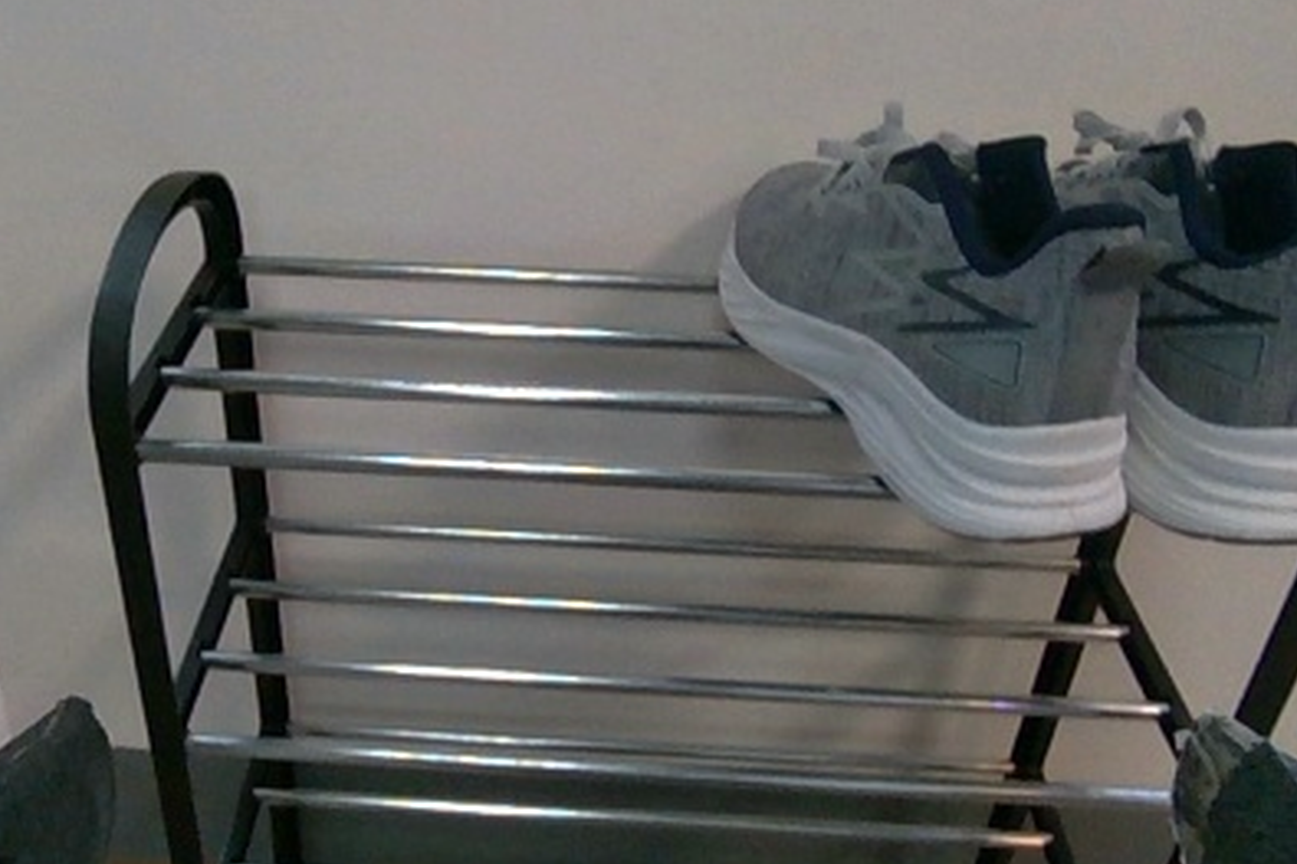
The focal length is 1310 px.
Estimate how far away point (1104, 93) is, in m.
0.551
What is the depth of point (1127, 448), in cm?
41.3
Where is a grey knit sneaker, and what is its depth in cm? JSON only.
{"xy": [957, 307], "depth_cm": 40.4}
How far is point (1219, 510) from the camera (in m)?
0.401
